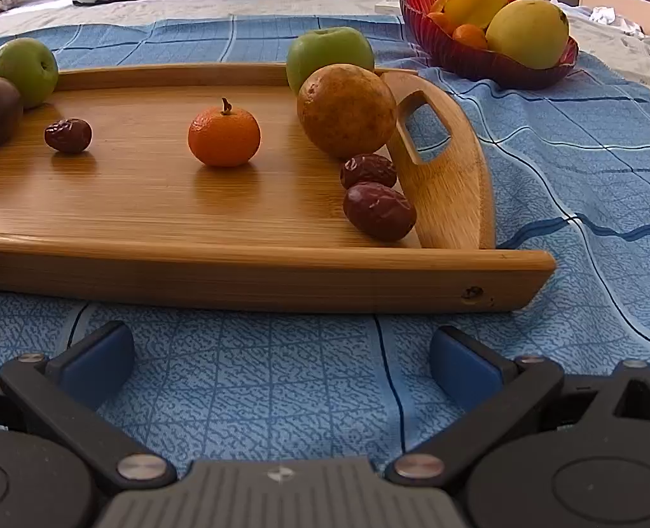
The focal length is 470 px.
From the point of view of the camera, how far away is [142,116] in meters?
0.288

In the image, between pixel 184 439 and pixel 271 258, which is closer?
pixel 184 439

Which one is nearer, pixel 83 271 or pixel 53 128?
pixel 83 271

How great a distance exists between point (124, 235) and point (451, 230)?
0.133m

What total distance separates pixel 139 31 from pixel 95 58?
10.9 cm

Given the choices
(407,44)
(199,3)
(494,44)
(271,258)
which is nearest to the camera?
(271,258)

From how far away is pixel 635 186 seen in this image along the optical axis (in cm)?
25.6

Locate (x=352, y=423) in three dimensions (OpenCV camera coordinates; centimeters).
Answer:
(0.8, 4.5, 12.8)

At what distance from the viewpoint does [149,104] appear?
0.306 meters

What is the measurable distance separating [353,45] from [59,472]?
0.279 m

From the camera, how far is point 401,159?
244mm

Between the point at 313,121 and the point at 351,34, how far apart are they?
90 mm

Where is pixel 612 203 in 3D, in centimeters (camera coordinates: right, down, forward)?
(17.2, -3.1, 24.4)

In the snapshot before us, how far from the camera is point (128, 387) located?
133 millimetres

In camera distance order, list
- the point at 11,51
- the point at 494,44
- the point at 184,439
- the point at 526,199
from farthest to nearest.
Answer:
the point at 494,44 > the point at 11,51 > the point at 526,199 > the point at 184,439

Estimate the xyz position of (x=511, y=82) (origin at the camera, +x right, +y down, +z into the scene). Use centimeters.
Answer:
(18.4, -17.1, 41.2)

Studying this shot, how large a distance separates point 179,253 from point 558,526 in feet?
0.431

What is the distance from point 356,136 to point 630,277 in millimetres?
148

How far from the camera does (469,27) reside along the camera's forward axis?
1.358 feet

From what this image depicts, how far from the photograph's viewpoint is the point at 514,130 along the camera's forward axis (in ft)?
0.951

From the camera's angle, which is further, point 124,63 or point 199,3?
point 199,3

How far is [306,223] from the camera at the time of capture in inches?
7.87

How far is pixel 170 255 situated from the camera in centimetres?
14.7
